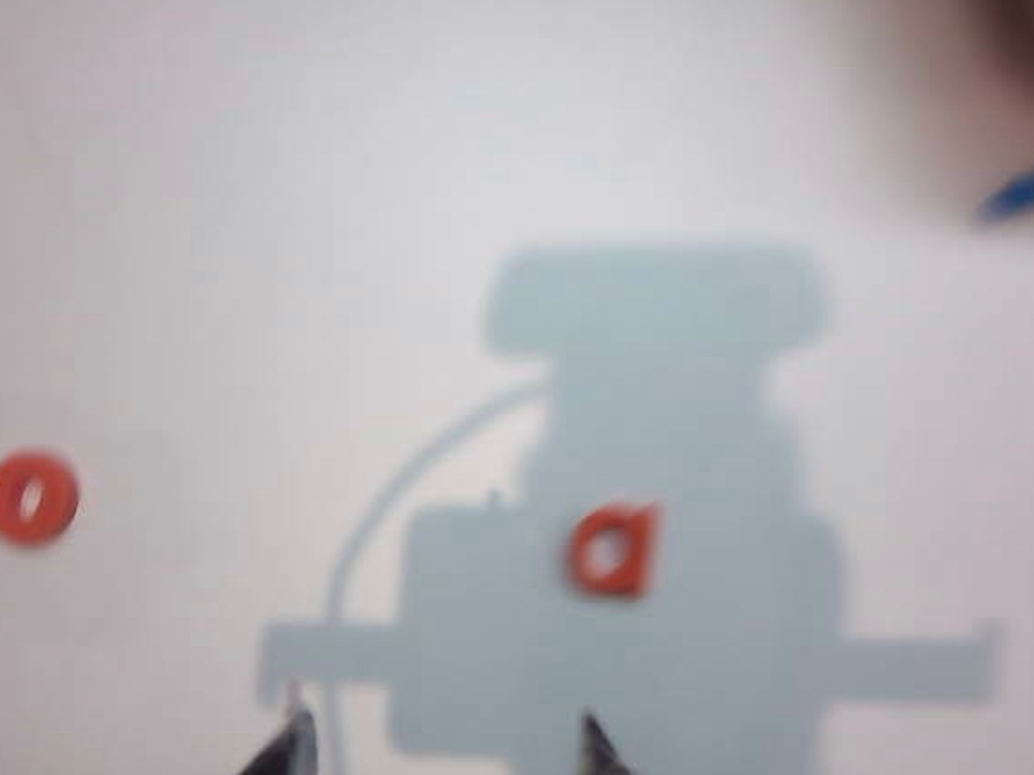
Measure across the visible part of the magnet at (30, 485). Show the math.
Physical span ≈ 2.6 cm
Edges: (30, 451), (30, 544)
Apparent span = 544 - 451 = 93 px
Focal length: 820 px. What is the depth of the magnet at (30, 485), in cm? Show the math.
Distance = focal length × physical span / apparent span = 820 × 2.6 / 93 = 22.9 cm
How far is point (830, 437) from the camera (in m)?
0.21
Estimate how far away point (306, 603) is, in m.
0.22
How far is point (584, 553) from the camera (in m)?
0.21
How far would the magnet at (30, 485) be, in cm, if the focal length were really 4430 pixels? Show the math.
Distance = focal length × physical span / apparent span = 4430 × 2.6 / 93 = 123.8 cm
